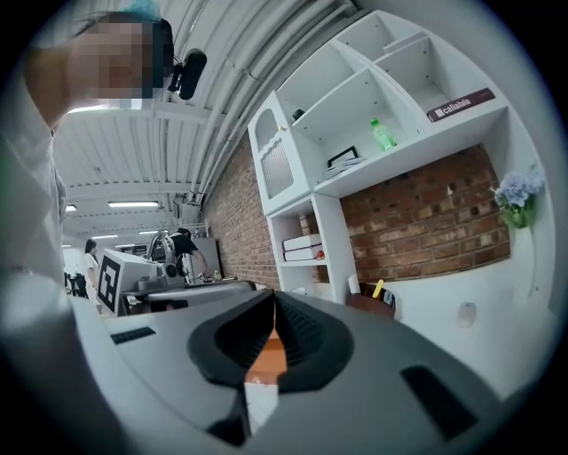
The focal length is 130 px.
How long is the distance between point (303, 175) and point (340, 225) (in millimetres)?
265

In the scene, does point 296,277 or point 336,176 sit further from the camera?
point 296,277

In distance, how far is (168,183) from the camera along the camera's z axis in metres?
2.481

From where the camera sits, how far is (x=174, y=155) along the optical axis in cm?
188.1

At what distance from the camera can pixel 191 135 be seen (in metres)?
1.609

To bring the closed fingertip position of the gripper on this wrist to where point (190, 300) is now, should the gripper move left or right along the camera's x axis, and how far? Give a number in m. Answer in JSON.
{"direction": "left", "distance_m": 0.066}

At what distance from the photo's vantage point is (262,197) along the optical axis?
2.253ft

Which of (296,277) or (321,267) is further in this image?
(321,267)

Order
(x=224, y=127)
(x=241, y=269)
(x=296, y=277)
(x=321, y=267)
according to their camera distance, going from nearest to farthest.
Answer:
(x=296, y=277) < (x=321, y=267) < (x=224, y=127) < (x=241, y=269)

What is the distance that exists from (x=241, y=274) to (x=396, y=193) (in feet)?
5.865

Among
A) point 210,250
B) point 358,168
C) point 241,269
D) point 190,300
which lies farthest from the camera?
point 210,250

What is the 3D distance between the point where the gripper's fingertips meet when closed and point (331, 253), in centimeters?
39.8

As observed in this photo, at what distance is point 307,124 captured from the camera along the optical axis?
1.659 feet

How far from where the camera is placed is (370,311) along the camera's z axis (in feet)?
1.134

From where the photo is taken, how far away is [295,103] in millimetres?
621

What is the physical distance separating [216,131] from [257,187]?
1148 mm

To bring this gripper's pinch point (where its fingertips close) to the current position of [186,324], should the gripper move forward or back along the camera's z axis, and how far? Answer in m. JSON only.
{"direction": "back", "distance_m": 0.060}

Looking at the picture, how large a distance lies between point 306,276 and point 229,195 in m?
1.643

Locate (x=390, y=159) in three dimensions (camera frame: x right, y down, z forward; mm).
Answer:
(330, -192, 291)

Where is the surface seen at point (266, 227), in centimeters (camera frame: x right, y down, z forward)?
(-8.2, 0.6, 122.7)

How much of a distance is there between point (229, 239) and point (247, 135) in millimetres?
1475

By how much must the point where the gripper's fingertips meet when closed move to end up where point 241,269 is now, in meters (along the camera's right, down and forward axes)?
(-0.444, 0.525, 1.614)

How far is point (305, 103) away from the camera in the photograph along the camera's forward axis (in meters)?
0.621

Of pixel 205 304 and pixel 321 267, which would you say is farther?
pixel 321 267

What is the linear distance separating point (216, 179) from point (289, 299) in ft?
8.939

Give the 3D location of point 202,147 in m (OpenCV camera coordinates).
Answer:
(-0.959, -1.048, 1.496)

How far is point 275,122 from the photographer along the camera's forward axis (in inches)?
23.51
